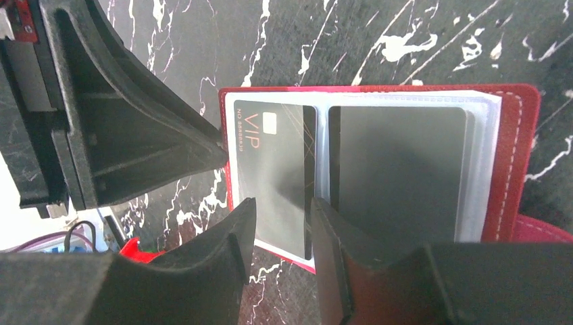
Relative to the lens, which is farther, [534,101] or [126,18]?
[126,18]

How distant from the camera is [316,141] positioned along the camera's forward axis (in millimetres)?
138

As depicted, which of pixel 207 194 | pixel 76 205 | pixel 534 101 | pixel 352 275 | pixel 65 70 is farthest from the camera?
pixel 207 194

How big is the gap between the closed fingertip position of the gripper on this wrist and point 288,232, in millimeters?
27

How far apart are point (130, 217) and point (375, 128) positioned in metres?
0.405

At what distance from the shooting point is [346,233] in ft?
0.307

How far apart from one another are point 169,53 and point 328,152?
0.177m

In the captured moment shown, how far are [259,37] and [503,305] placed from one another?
6.42 inches

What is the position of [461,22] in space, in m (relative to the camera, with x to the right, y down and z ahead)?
(0.058, -0.048, 0.096)

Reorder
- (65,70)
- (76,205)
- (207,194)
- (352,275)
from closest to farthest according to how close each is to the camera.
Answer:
(352,275), (65,70), (76,205), (207,194)

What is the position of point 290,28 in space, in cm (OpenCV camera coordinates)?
(0.2, -6.8, 14.6)

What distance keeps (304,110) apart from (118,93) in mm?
81

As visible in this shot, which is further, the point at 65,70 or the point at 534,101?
the point at 65,70

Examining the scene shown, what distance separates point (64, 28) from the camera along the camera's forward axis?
10.4 centimetres

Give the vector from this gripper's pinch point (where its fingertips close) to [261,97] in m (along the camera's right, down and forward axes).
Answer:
(-0.012, -0.055, 0.007)

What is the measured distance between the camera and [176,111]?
0.604 ft

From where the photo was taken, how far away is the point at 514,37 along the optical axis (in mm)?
88

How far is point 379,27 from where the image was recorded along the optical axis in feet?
0.380

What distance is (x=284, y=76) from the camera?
0.156 metres

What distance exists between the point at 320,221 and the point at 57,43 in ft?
0.376

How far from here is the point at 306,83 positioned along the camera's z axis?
14.7 cm

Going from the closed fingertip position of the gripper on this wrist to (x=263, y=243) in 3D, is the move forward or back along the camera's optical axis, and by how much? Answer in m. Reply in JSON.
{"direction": "forward", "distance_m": 0.038}

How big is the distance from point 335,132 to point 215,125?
11.1 centimetres

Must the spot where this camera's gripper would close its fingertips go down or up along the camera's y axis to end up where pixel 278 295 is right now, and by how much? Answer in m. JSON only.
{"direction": "down", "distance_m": 0.071}

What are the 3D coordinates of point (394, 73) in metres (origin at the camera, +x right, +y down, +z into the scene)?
(0.043, -0.036, 0.115)

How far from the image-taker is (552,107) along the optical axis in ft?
0.280

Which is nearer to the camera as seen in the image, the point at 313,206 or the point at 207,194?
the point at 313,206
